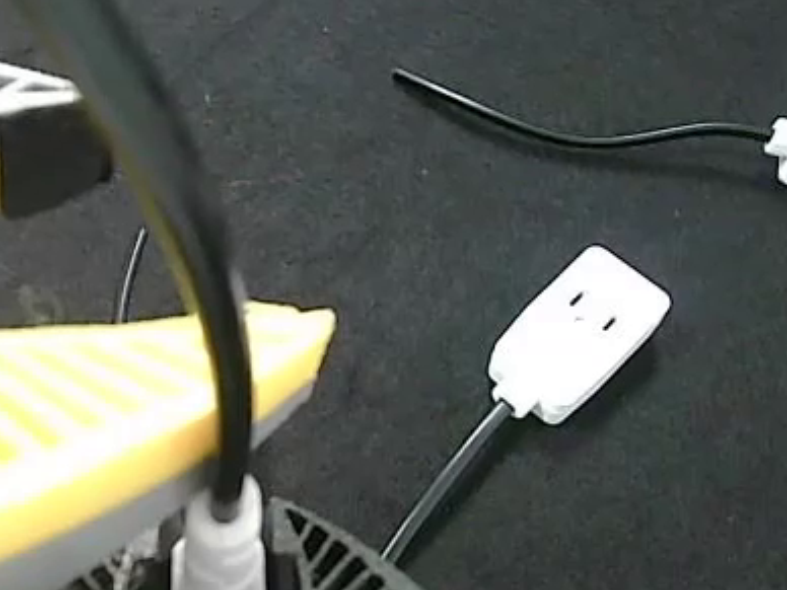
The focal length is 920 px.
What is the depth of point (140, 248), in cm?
31.5
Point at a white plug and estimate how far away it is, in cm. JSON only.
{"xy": [599, 309], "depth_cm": 26.8}
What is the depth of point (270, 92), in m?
0.341
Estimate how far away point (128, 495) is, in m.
0.081
